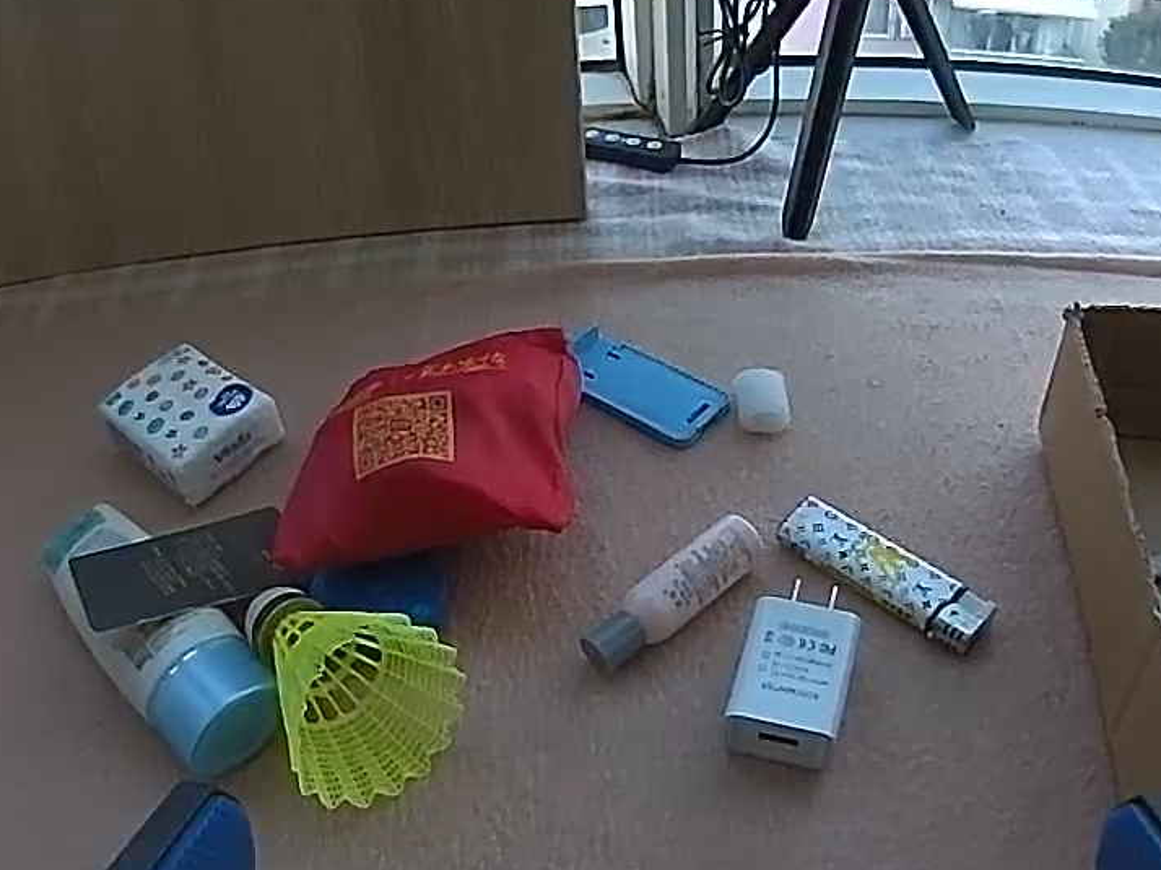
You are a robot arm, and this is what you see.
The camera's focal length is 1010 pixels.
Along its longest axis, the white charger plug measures 0.051 m.
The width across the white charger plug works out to 0.034 m.
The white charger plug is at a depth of 0.305 m.
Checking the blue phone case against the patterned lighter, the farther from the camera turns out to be the blue phone case.
